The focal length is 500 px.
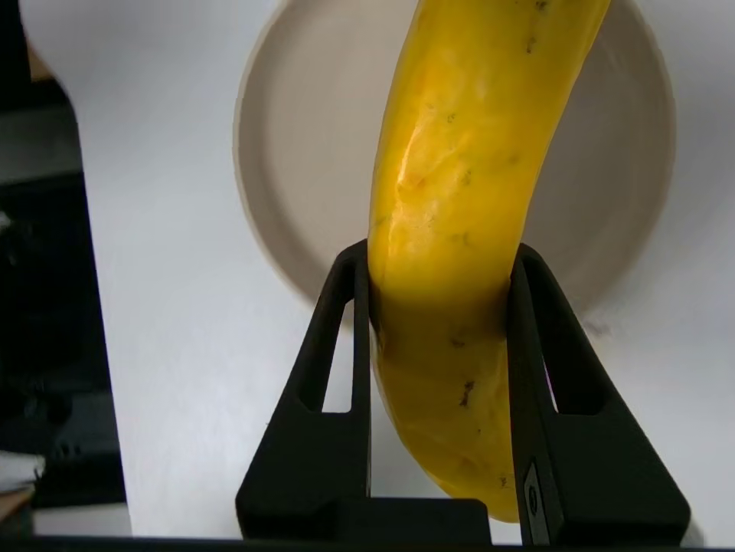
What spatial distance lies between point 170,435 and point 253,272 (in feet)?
0.350

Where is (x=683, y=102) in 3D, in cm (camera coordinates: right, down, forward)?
(18.3, -10.1, 28.1)

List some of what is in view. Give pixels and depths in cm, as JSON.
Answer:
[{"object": "plate", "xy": [293, 152], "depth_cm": 27.9}, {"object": "banana", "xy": [454, 231], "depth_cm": 10.8}]

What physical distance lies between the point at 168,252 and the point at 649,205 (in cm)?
26.8

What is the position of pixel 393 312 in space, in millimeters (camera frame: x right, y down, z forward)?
(7, 9, 121)

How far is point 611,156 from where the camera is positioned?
27.1cm

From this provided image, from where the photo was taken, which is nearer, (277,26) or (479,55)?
(479,55)

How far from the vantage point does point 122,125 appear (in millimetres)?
292

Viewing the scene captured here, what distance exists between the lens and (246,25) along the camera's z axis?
0.944 ft

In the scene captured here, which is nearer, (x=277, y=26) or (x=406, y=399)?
(x=406, y=399)

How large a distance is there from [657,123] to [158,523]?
0.358 meters

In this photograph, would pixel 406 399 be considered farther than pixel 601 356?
No

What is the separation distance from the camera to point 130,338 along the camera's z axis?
29.1cm

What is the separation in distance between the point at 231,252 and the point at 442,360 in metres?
0.195

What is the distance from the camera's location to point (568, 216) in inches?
10.73

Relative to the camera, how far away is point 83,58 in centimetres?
29.3

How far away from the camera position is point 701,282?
278mm

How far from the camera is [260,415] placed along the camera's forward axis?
288mm
